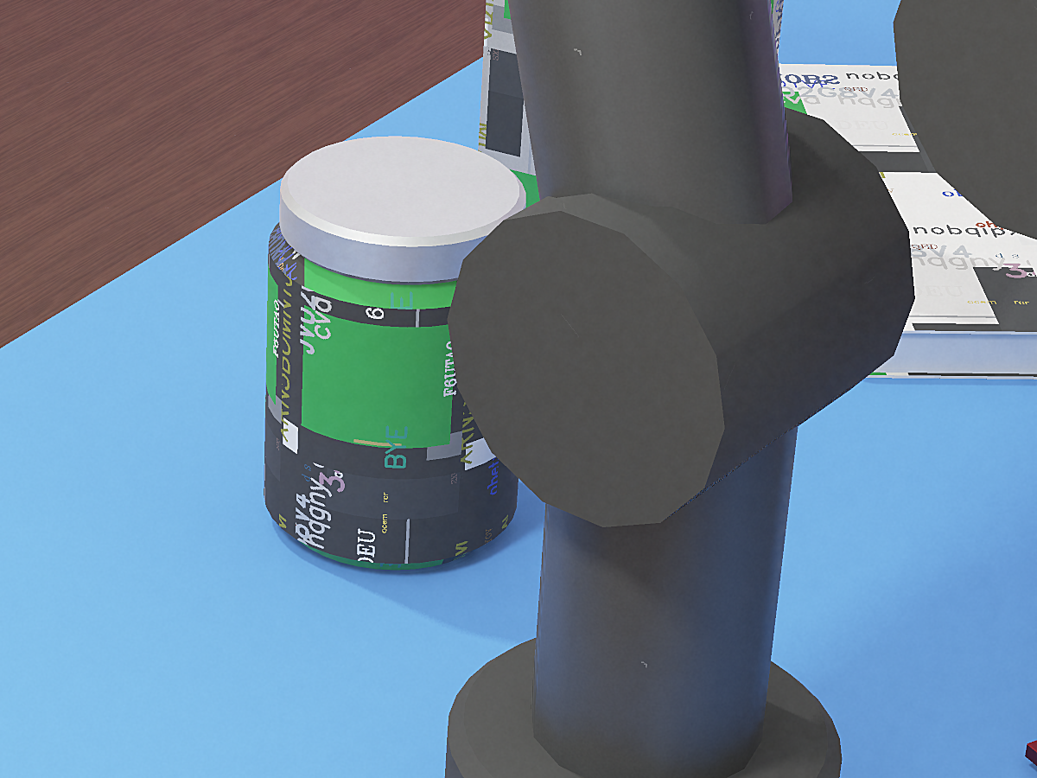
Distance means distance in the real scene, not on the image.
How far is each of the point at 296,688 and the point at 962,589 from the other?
0.674ft

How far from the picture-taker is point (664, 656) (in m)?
0.739

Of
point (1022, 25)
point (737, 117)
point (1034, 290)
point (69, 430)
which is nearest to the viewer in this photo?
point (1022, 25)

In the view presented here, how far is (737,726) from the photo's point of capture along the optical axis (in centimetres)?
76.1

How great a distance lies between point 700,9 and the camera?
2.213ft

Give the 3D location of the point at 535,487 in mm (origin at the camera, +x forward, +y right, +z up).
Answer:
(719, 4, -23)

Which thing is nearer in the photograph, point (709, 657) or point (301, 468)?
point (709, 657)

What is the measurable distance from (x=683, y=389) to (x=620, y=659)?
91 mm

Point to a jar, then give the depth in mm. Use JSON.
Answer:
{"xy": [379, 353], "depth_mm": 864}

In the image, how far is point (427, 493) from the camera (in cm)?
88.8

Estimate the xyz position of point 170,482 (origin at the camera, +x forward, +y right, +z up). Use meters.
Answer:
(0.942, -0.107, -0.029)

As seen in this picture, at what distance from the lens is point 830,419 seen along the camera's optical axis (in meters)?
1.000

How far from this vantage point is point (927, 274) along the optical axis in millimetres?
1055

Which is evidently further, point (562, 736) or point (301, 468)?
point (301, 468)

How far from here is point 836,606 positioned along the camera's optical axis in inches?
35.54

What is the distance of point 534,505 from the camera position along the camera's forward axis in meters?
0.943

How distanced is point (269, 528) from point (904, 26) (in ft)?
1.110

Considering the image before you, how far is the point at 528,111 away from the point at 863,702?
9.34 inches
